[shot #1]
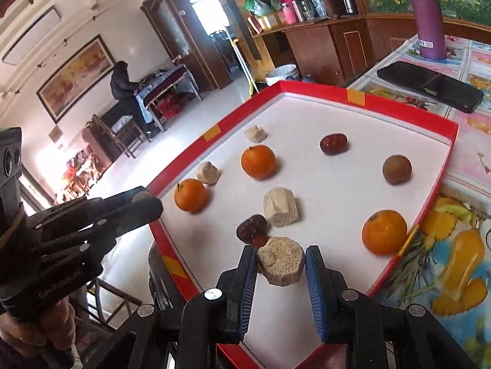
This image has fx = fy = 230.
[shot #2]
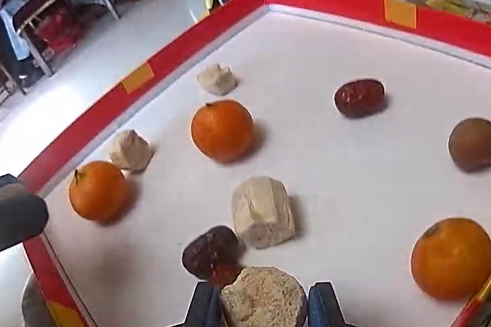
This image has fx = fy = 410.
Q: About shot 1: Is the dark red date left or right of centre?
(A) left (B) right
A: (B) right
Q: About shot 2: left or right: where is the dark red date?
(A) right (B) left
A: (A) right
